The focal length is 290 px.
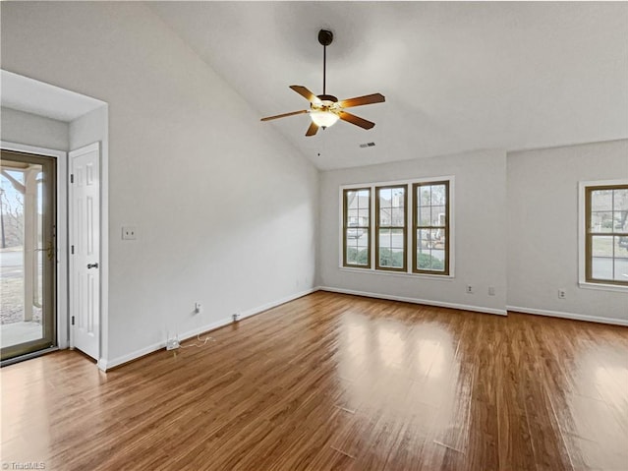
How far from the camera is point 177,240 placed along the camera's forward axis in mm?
3628

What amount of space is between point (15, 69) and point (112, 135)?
784mm

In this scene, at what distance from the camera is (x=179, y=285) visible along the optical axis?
144 inches

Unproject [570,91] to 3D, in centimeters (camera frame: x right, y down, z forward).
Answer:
(310, -173, 353)

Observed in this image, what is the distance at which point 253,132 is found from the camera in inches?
187

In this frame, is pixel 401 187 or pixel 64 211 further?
pixel 401 187

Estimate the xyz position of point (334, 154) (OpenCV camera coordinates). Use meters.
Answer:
(0.42, -1.63, 5.92)

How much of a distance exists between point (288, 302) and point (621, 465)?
4.47 metres

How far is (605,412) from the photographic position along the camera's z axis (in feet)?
7.53

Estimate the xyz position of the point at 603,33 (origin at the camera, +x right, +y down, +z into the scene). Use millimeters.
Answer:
(2774, -1926, 2791)

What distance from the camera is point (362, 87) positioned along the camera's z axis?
3975 millimetres

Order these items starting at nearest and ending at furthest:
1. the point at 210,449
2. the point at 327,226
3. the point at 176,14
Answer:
the point at 210,449 → the point at 176,14 → the point at 327,226

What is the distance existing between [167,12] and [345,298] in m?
5.16

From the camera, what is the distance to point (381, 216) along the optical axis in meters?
6.09

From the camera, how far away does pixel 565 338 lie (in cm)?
383

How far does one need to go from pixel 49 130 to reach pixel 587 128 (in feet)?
22.6

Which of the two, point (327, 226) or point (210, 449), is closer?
point (210, 449)

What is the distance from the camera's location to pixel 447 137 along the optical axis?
4.78 metres

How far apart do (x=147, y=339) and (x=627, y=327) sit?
6.54 metres

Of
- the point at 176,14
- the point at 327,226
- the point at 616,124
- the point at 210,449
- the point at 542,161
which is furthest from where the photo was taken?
the point at 327,226

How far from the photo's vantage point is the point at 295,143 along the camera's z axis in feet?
18.7

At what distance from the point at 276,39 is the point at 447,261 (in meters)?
4.42
